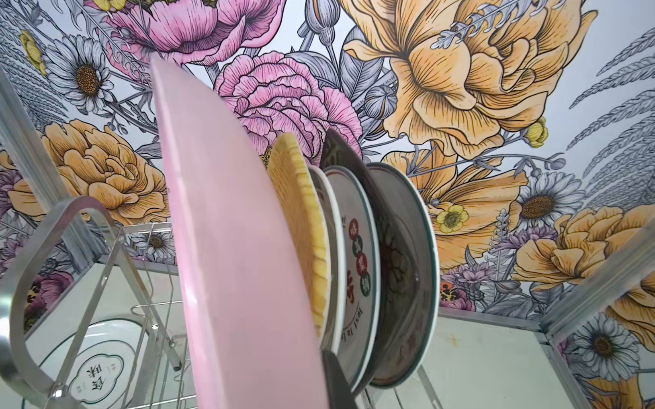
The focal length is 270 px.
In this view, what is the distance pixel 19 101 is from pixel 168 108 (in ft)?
2.179

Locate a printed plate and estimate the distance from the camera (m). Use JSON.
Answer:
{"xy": [358, 258], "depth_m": 0.198}

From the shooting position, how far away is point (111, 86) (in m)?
0.439

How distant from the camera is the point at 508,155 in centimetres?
49.0

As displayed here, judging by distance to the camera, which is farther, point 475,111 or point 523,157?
point 523,157

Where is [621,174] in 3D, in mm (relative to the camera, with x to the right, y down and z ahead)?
(482, -46, 501)

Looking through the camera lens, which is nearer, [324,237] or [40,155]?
[324,237]

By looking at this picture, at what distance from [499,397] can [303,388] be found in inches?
26.74

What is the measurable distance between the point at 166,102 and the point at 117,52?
19.04 inches

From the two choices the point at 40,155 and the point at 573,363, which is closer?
the point at 40,155

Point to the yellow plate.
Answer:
[299,216]

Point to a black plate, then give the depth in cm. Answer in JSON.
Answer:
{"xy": [338, 150], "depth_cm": 25.6}

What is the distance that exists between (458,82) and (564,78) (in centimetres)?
14.0

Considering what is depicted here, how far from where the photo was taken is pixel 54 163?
0.529m

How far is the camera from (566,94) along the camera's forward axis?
0.435 m

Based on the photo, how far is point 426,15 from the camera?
38.5 centimetres

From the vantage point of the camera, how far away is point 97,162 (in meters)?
0.524

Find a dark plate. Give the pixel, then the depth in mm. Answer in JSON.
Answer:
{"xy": [404, 275], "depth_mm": 162}

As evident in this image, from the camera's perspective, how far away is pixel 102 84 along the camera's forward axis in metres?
0.438

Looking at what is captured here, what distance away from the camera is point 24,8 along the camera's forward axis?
375 millimetres

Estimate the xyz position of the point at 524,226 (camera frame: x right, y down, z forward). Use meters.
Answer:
(0.381, 0.042, 0.570)
